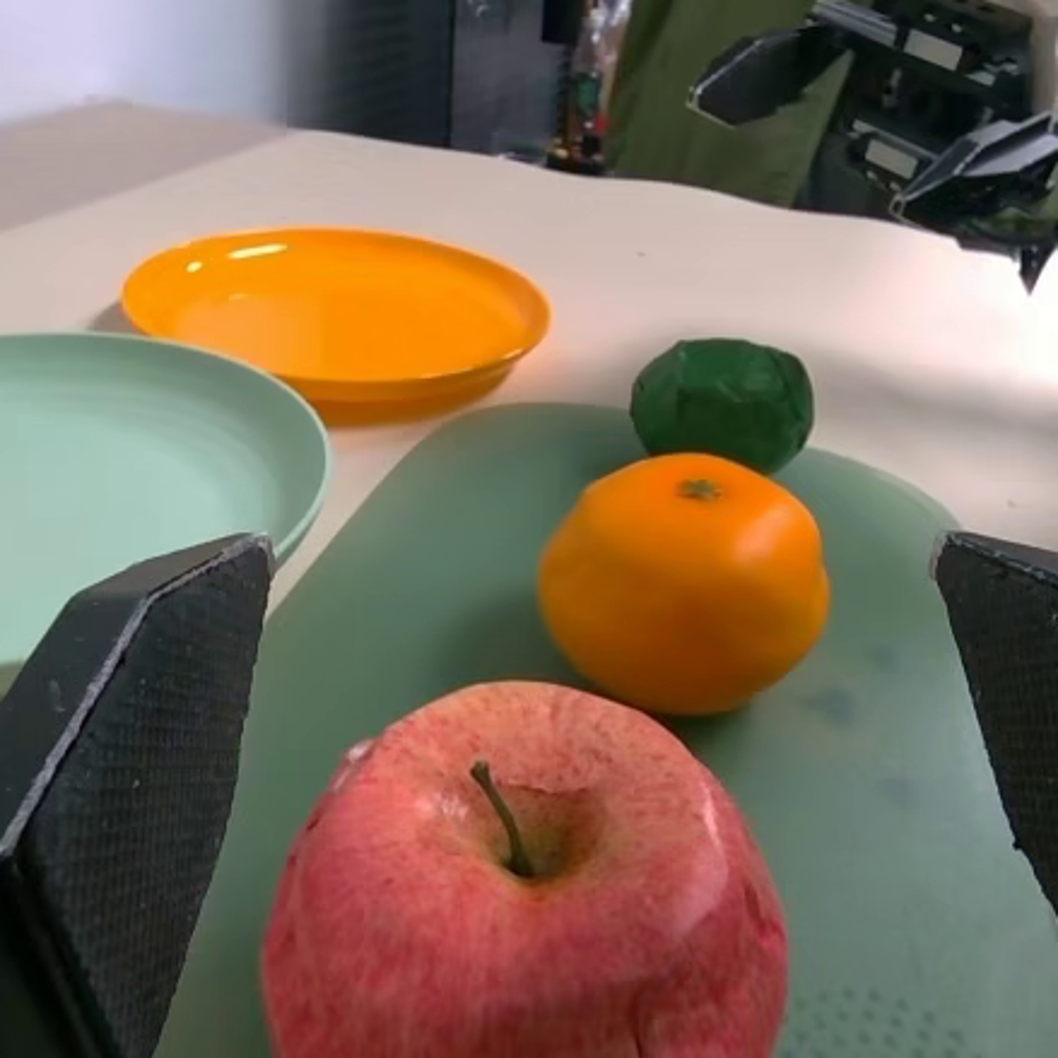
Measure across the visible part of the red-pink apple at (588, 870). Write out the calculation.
Real size ≈ 7.0 cm
Edge pixels: (285, 870), (767, 870)
Size in pixels = 767 − 285 = 482 px
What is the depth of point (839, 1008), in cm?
18.2
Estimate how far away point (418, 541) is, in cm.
30.5
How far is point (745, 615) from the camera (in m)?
0.219
